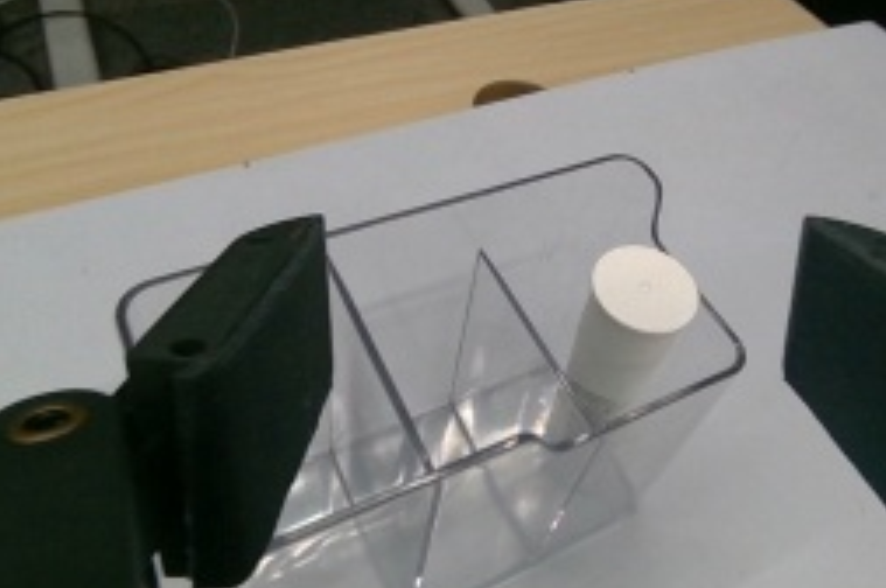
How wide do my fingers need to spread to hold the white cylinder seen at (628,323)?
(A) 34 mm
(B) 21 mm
B

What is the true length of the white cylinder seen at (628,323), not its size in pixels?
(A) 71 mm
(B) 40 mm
B

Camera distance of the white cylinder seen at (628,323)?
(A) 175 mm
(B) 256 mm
A

